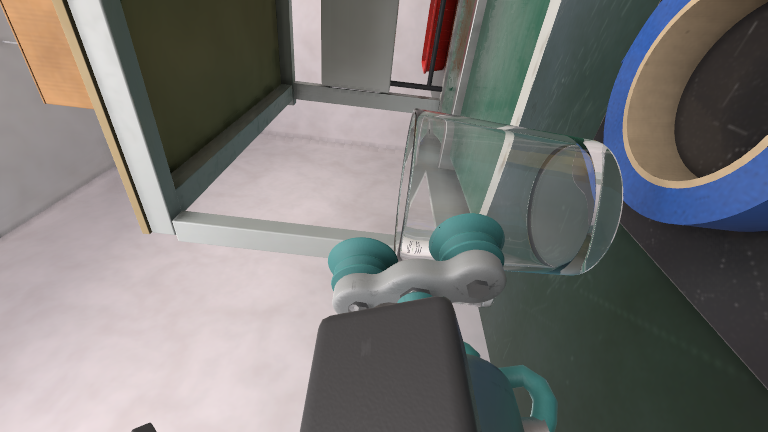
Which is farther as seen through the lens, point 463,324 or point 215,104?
point 463,324

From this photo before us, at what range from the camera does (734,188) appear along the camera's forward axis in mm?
118

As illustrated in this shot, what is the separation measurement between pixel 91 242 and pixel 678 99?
2899mm

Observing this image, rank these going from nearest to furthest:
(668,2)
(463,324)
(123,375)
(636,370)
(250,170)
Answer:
(668,2) < (636,370) < (123,375) < (463,324) < (250,170)

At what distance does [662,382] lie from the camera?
7.31 inches

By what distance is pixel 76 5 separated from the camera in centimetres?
38.5

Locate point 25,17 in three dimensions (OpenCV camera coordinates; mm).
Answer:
(-657, -364, 619)

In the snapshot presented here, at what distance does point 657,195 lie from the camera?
0.150m

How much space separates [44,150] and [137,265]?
118.6 cm

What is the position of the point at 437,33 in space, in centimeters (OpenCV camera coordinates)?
(16.4, -56.0, 103.6)

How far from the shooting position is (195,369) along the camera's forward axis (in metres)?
1.595

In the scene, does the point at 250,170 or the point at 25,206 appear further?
the point at 250,170

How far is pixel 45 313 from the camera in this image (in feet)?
5.752

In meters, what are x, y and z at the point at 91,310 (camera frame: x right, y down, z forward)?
(-1.554, 0.502, 1.795)

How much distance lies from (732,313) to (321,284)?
6.819 feet

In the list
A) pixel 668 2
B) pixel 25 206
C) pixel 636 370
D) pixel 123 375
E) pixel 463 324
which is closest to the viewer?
pixel 668 2

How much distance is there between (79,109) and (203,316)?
207.3 centimetres

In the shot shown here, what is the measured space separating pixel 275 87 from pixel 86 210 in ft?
7.555

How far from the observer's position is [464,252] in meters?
0.130

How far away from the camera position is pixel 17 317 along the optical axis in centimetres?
171.9

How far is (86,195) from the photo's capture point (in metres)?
2.605

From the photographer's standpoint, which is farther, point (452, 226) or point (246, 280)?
point (246, 280)

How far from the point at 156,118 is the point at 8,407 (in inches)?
67.82
